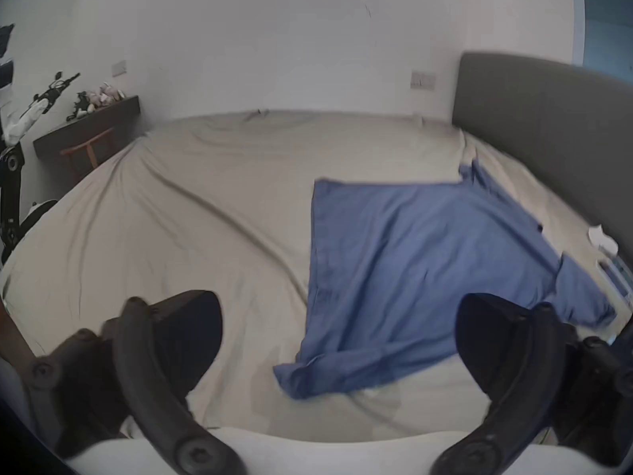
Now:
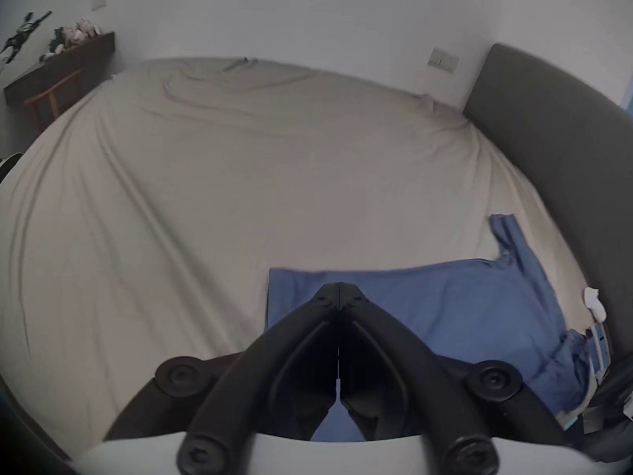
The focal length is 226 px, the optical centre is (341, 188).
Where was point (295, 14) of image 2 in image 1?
[294, 68]
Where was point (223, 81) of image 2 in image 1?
[246, 128]
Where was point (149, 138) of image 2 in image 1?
[199, 167]
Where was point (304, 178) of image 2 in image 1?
[321, 177]
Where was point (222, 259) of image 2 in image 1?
[269, 222]
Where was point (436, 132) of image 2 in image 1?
[425, 138]
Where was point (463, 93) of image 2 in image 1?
[448, 105]
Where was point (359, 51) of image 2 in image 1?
[351, 89]
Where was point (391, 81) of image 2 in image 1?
[383, 109]
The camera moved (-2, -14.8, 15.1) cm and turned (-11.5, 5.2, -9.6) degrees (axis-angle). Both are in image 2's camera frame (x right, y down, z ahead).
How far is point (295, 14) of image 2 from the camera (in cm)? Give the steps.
Match in image 1: (294, 68)
Lens distortion: too large to triangulate
Estimated depth ≈ 86.6 cm
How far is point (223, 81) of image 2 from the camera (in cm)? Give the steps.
Match in image 1: (246, 128)
Lens distortion: too large to triangulate
Estimated depth ≈ 74.1 cm
